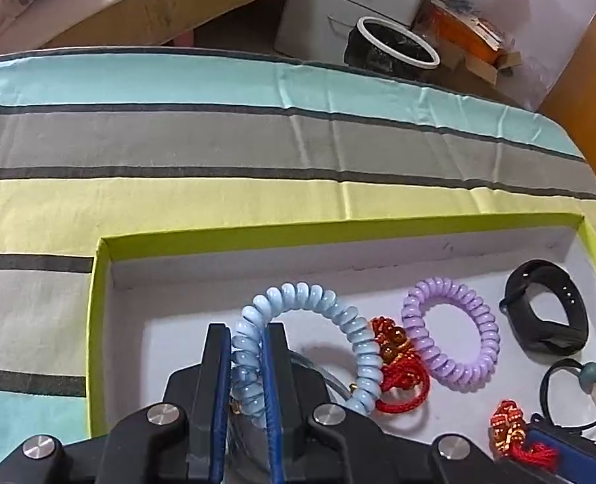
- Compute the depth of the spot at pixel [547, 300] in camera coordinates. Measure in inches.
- about 8.3 inches
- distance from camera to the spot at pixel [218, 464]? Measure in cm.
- about 6.9 centimeters
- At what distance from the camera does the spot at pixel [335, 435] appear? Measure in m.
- about 0.076 meters
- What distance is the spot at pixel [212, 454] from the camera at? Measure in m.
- about 0.071 meters
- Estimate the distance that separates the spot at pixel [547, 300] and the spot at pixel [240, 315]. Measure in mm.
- about 184 millimeters
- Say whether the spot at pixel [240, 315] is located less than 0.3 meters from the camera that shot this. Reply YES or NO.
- YES
